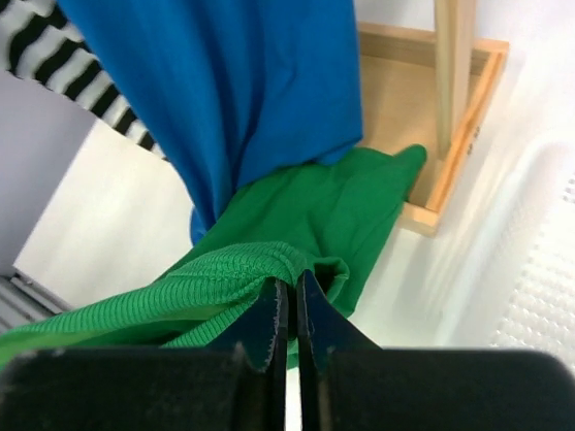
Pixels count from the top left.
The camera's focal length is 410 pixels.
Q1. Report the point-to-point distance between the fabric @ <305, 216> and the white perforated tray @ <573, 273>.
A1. 28.7 cm

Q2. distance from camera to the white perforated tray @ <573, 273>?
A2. 40.4 cm

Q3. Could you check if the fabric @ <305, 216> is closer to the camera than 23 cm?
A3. no

